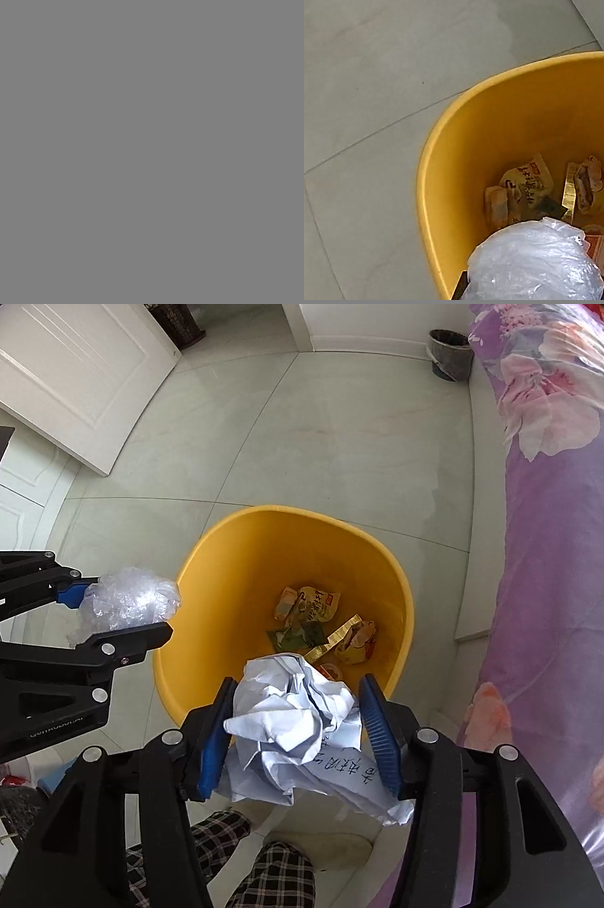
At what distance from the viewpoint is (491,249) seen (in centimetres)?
9.6

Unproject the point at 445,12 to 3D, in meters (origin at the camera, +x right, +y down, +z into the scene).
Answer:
(-0.030, -0.300, 0.694)

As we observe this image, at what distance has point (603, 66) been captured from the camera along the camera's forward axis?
0.215 m

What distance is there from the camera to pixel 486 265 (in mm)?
92

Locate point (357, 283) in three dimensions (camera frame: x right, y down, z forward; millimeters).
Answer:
(-197, 245, 593)

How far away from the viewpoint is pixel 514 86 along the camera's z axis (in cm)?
22.8

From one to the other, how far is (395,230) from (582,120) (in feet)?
1.365

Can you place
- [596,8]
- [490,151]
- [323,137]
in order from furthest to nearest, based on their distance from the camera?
[323,137] > [596,8] > [490,151]

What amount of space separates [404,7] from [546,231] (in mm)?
729

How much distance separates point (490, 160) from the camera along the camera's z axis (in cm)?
33.6

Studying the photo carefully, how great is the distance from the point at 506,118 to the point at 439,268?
133 millimetres

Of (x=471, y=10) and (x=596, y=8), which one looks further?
(x=471, y=10)

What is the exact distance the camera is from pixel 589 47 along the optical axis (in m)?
0.615

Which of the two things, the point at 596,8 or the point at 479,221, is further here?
the point at 596,8

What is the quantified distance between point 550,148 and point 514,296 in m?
0.314

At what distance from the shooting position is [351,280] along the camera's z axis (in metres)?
0.596

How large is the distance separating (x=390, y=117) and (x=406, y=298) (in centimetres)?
34.4

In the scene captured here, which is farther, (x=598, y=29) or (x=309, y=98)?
(x=309, y=98)

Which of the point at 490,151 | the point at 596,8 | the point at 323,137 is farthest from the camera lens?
the point at 323,137

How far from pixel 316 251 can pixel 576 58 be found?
2.005 feet

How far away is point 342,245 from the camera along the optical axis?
0.616 metres

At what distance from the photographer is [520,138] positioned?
12.95 inches

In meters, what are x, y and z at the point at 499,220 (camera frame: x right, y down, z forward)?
(0.055, 0.085, 0.393)
